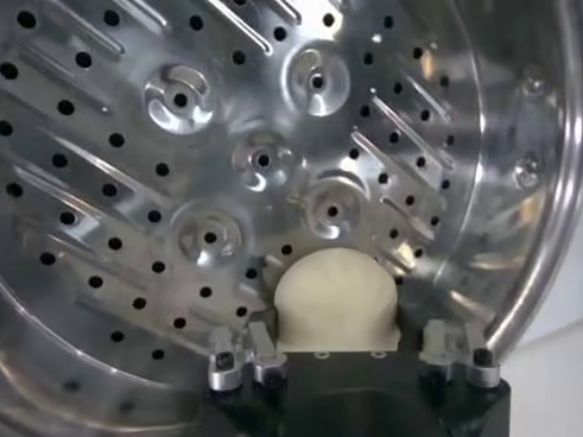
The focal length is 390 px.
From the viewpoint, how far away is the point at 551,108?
0.195 meters

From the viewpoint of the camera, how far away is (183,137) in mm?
209

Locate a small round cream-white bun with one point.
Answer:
(335, 299)

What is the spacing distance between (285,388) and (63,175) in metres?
0.149

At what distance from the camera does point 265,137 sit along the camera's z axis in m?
0.218

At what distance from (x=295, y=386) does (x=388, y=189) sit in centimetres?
13.7

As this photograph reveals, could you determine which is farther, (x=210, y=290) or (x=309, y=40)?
(x=210, y=290)

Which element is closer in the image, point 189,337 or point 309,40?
point 309,40

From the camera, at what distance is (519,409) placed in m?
0.377

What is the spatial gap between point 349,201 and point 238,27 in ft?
0.364

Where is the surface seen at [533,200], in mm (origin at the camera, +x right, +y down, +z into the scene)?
(132, -10, 204)

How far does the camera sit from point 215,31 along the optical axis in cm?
20.0

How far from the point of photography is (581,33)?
176mm

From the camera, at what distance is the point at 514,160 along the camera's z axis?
0.725ft

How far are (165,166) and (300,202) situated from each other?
0.076m

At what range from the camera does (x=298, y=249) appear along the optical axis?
236 mm

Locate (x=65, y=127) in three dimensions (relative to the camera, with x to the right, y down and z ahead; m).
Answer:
(-0.107, -0.043, 0.197)
